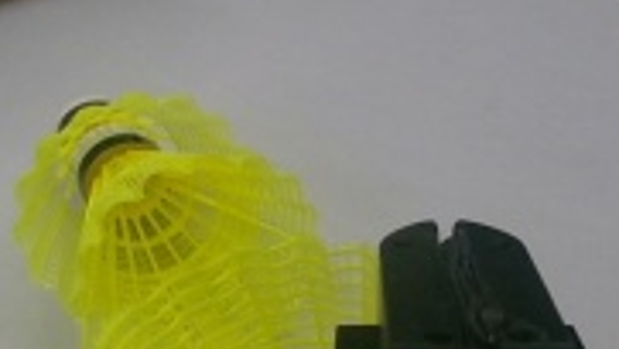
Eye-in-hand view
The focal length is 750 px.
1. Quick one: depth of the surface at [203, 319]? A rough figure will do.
It's 20 centimetres away.
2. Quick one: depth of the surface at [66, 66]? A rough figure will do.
It's 31 centimetres away.
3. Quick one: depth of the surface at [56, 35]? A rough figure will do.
It's 33 centimetres away.
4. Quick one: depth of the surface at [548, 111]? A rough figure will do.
It's 29 centimetres away.
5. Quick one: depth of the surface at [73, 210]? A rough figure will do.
It's 21 centimetres away.
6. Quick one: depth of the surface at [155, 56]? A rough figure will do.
It's 32 centimetres away.
